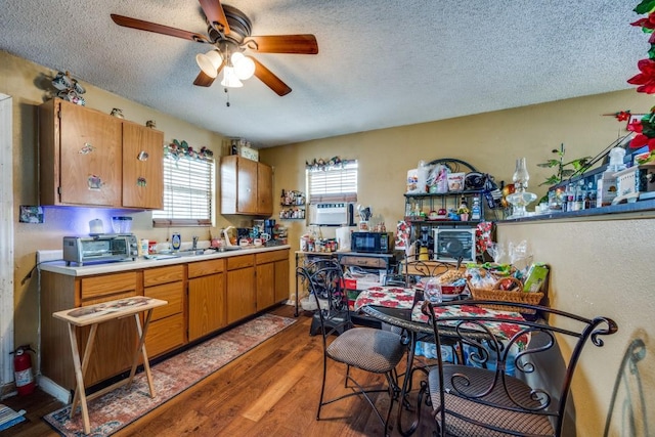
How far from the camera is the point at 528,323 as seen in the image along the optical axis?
2.68 ft

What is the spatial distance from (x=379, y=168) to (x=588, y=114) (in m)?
2.21

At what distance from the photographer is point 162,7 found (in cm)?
154

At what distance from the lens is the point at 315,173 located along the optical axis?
406 cm

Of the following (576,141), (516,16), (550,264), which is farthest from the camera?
(576,141)

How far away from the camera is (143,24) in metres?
1.38

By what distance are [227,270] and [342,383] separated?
1.74 m

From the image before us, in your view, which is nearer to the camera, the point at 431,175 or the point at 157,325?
the point at 157,325

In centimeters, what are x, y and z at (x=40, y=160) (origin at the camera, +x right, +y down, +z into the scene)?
(-233, -47, 209)

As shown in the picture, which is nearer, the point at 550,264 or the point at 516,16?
the point at 550,264

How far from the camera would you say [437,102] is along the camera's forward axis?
2.77 meters

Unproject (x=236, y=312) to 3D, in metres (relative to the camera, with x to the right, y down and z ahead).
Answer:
(-1.08, 1.13, 3.07)

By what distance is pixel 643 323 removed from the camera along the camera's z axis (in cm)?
68

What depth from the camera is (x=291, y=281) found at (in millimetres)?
4125

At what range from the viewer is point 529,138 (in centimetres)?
285

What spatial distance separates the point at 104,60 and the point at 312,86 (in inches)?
65.8

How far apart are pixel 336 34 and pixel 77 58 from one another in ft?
6.67

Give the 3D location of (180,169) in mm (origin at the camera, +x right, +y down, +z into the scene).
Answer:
(-1876, -627, 3275)

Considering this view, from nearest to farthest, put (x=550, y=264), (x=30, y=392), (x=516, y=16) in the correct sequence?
(x=550, y=264) < (x=516, y=16) < (x=30, y=392)

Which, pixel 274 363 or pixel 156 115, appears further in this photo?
pixel 156 115

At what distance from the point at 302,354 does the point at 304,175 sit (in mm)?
2574

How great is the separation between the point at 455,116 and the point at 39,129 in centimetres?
410

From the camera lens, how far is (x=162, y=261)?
231 centimetres
